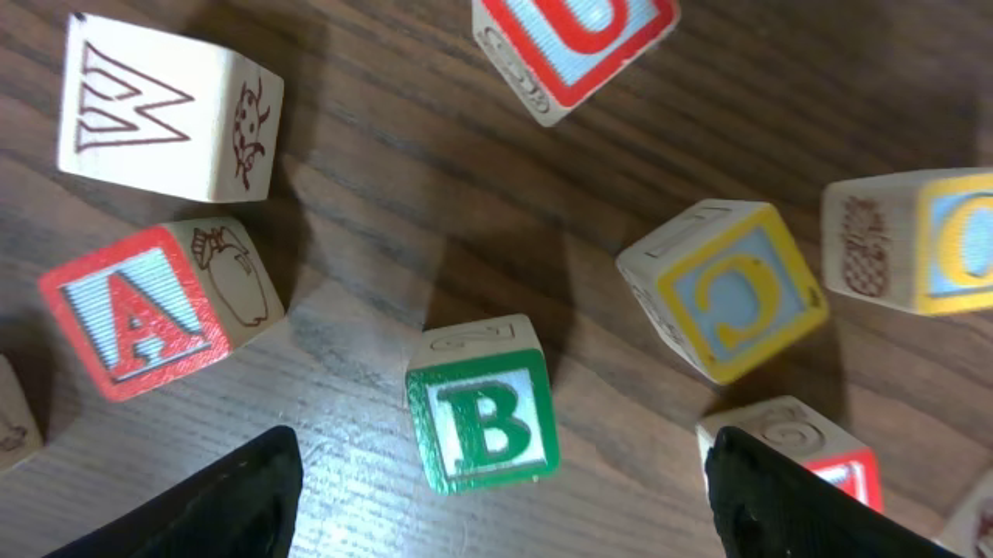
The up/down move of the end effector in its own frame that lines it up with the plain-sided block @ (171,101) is 6cm up.
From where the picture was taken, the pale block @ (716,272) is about 11cm away.
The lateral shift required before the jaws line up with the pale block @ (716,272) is 5cm right.
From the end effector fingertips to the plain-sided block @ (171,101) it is 9cm.
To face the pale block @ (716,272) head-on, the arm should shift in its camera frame up.
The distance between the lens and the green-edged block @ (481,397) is 11cm.
